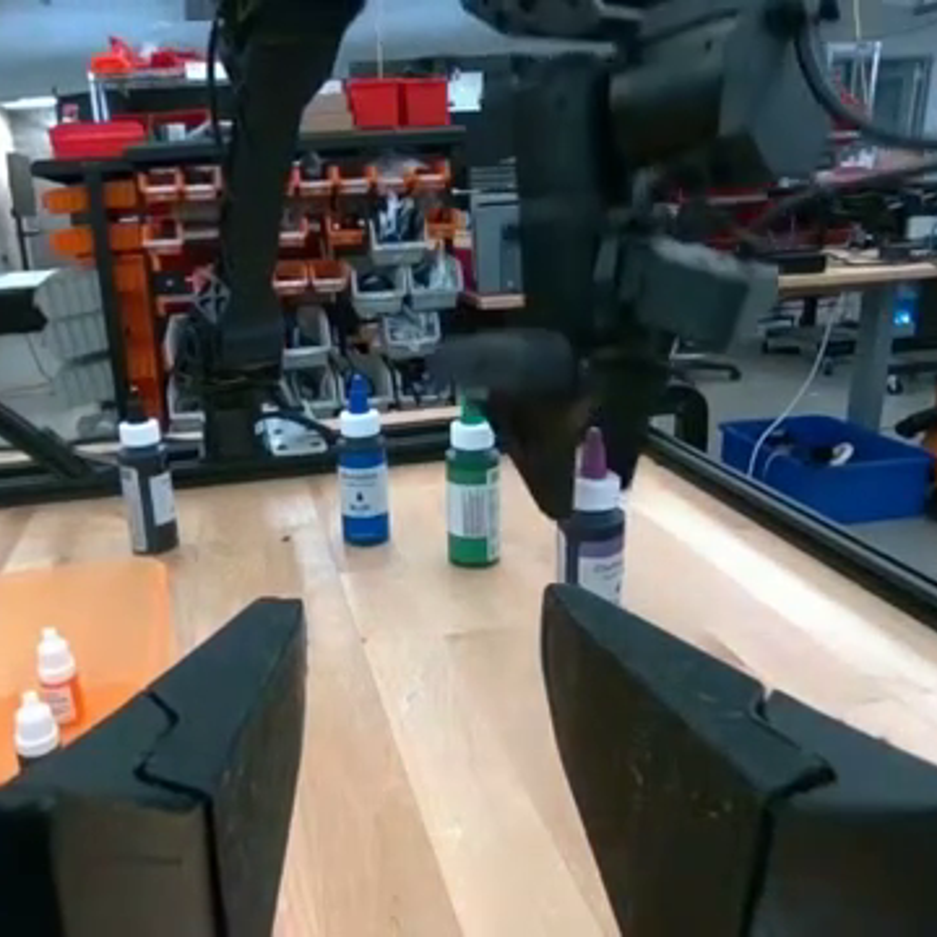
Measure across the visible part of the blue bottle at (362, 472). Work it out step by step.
Real size ≈ 11.8 cm
Endpoints: (358, 375), (366, 544)
Size in pixels = √((366 − 358)² + (544 − 375)²) = 169 px
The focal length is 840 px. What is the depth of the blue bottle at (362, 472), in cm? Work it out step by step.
Distance = focal length × real size ÷ size in pixels = 840 × 11.8 ÷ 169 = 58.7 cm
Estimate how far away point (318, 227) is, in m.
2.194
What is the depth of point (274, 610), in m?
0.095
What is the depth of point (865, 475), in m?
2.422
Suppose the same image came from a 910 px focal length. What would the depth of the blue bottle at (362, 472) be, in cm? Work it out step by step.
Distance = focal length × real size ÷ size in pixels = 910 × 11.8 ÷ 169 = 63.5 cm
